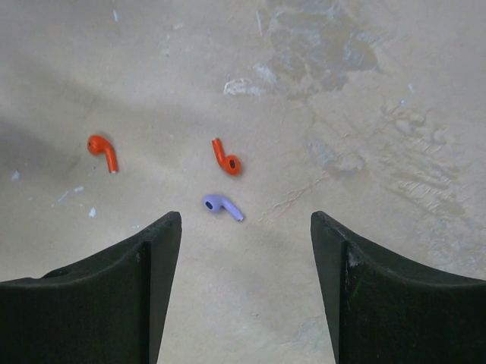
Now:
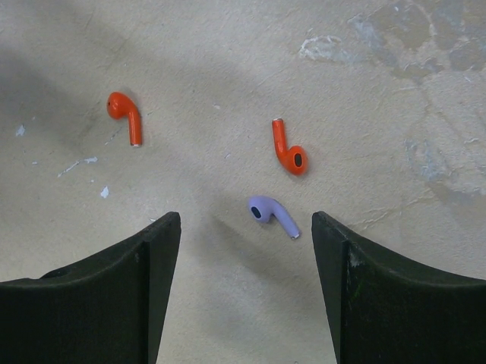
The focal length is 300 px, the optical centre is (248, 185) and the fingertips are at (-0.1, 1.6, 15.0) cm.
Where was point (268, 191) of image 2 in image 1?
[216, 190]
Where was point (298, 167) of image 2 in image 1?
[233, 169]
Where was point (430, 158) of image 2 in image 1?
[321, 150]
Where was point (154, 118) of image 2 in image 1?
[125, 150]
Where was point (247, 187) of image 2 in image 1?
[201, 190]
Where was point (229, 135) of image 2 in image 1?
[183, 155]
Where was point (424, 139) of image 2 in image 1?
[316, 138]
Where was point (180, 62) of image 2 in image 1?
[139, 107]
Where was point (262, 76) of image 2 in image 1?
[200, 111]
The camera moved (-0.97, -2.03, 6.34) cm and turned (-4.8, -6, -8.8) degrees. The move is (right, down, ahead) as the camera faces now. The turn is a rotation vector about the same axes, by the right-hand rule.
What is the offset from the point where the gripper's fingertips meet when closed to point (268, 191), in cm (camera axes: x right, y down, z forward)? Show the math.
In image 1: (216, 190)
Lens distortion: small
Without the rotation = (216, 190) rotated by (4.8, 6, 8.8) degrees = (249, 162)
Parallax in y = 162 - 191 = -29 px
Pixels from centre = 162 - 185 = -23 px
Depth = (focal length * move down - pixels from centre * move ahead) / parallax = (300 * (-2.03) - (-23) * 6.34) / (-29) = (-609 - (-145.82)) / (-29) = -463.18 / (-29) = 16.0 cm
Right of the camera = (x - centre x) * depth / focal length = (268 - 248) * 16.0 / 300 = 1.1 cm
Down from the camera = (y - centre y) * depth / focal length = (191 - 185) * 16.0 / 300 = 0.3 cm
Offset = (right, down, depth) - fingertips = (1.1, 0.3, 16.0) - (-0.1, 1.6, 15.0) = (1.2, -1.3, 1.0) cm
Between the fingers? no
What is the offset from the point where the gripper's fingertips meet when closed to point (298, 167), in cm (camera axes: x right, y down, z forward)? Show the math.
In image 1: (233, 169)
Lens distortion: small
Without the rotation = (233, 169) rotated by (4.8, 6, 8.8) degrees = (269, 144)
Parallax in x = 269 - 298 = -29 px
Pixels from centre = 269 - 248 = 21 px
Depth = (focal length * move right - pixels from centre * move ahead) / parallax = (300 * (-0.97) - 21 * 6.34) / (-29) = (-291 - 133.14) / (-29) = -424.14 / (-29) = 14.6 cm
Right of the camera = (x - centre x) * depth / focal length = (298 - 248) * 14.6 / 300 = 2.4 cm
Down from the camera = (y - centre y) * depth / focal length = (167 - 185) * 14.6 / 300 = -0.9 cm
Offset = (right, down, depth) - fingertips = (2.4, -0.9, 14.6) - (-0.1, 1.6, 15.0) = (2.5, -2.5, -0.4) cm
Between the fingers? no
